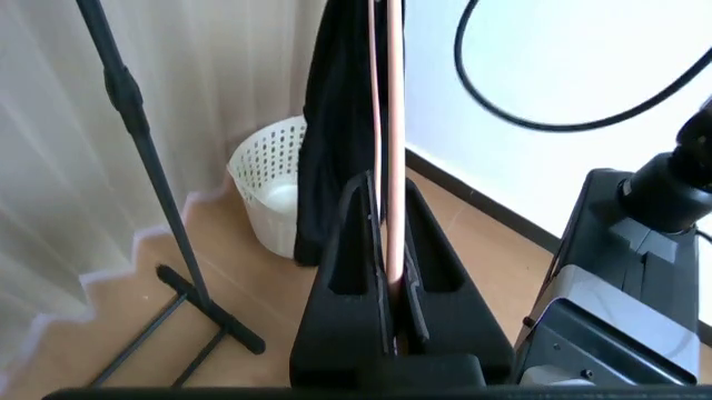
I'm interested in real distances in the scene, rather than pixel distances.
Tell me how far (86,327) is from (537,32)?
150.8cm

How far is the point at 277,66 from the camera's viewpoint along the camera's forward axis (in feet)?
3.675

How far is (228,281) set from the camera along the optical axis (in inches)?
45.58

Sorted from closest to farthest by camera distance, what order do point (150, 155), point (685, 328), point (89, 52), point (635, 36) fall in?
point (685, 328) < point (150, 155) < point (89, 52) < point (635, 36)

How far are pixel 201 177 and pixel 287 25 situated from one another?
1.771 feet

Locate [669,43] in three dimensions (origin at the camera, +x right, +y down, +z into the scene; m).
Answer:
(0.769, -0.373, 0.873)

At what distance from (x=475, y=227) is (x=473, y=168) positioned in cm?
24.7

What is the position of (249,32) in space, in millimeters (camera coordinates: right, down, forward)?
(-255, -424, 929)

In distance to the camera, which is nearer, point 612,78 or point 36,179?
point 36,179

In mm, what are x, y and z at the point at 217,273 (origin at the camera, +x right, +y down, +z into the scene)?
(-423, 240, 1167)

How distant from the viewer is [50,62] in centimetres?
60.8

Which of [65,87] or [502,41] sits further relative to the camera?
[502,41]

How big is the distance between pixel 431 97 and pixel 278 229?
72.0 centimetres

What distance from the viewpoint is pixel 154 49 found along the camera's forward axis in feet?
2.450

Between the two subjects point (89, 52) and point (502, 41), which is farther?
point (502, 41)

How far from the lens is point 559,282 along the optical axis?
1.319 ft

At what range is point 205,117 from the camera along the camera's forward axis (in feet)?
3.299

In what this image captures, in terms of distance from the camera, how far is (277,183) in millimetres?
1295

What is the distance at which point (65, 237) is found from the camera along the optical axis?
86.9 centimetres

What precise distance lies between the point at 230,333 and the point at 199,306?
0.126 meters

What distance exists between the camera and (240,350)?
3.440 ft

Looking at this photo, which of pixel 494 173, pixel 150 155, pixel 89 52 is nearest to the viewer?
pixel 150 155

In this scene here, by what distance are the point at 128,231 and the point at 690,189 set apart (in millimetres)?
1196
